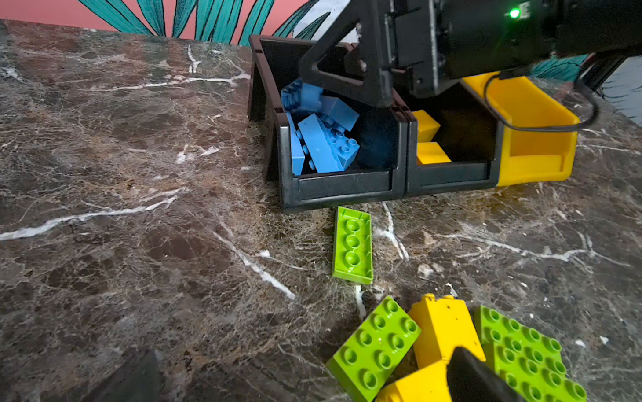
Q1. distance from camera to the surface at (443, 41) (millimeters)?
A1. 189mm from the camera.

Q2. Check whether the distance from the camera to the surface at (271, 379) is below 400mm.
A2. Yes

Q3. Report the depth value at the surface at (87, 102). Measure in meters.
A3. Depth: 0.296m.

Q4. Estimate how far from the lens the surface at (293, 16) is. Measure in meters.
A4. Looks like 0.478m.

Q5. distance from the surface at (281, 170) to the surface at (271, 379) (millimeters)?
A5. The distance is about 137mm.

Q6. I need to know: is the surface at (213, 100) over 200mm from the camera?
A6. Yes

